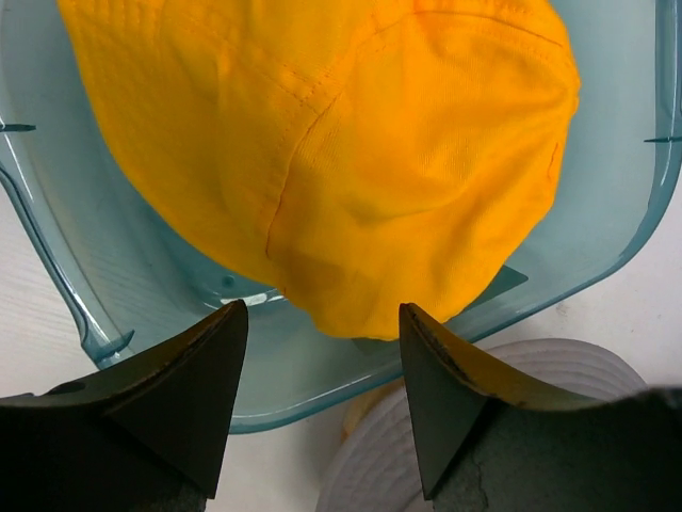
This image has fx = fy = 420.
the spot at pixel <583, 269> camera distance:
10.7 in
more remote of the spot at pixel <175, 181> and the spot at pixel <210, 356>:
The spot at pixel <175, 181>
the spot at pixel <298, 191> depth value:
5.1 in
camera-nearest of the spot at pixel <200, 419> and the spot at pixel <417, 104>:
The spot at pixel <200, 419>
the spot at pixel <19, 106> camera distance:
6.3 in
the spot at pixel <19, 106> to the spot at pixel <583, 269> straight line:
12.3 in
